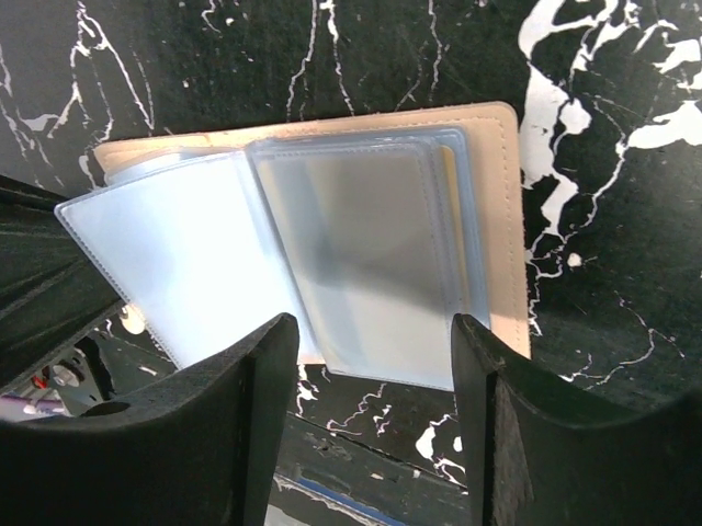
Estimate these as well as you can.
What's the distance between the spot at [285, 329] and the spot at [65, 99] in m? Leave out the unit.
0.132
In this picture, how far from the camera is the spot at [543, 101] in m? Leave out the unit.
0.117
What depth would a depth sensor at the camera report for the spot at [391, 132] in m? Leave out the unit.
0.135
